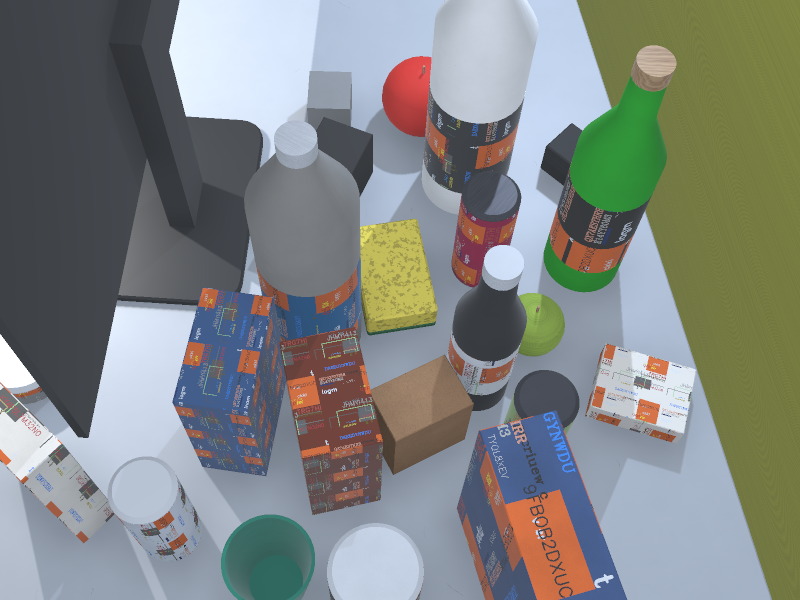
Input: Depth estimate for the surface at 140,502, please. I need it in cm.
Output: 76.5 cm
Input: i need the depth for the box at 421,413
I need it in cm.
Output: 84.9 cm
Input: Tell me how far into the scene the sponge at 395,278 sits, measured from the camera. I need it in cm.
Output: 97.3 cm
